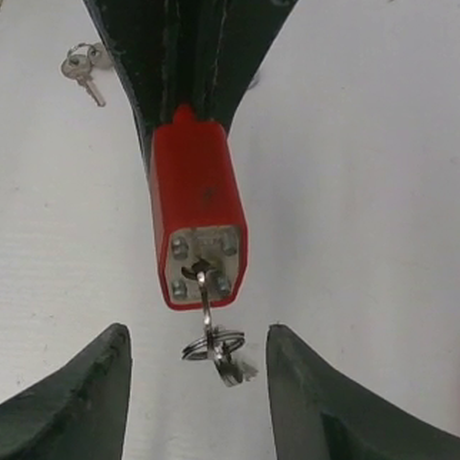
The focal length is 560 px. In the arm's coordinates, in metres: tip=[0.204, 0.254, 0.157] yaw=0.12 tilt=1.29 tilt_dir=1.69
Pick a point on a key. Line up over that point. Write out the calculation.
Key: at (77, 67)
Going straight down, the gripper lands at: (199, 336)
Gap right in the picture ~ -0.080 m
Gap up in the picture ~ 0.219 m
Picture right, in the arm's axes = (cos(yaw), sin(yaw)) = (cos(0.12), sin(0.12)) = (0.993, 0.120)
Picture up, in the arm's axes = (-sin(yaw), cos(yaw)) = (-0.120, 0.993)
Move = gap right * picture right + gap up * picture up = -0.080 * (0.993, 0.120) + 0.219 * (-0.120, 0.993) = (-0.106, 0.208) m
Target = tip + move = (0.204, 0.254) + (-0.106, 0.208) = (0.098, 0.462) m
Length of the move = sqrt((-0.106)**2 + 0.208**2) = 0.233 m
Already lined up (within 0.02 m)? 0.233 >= 0.02, so no
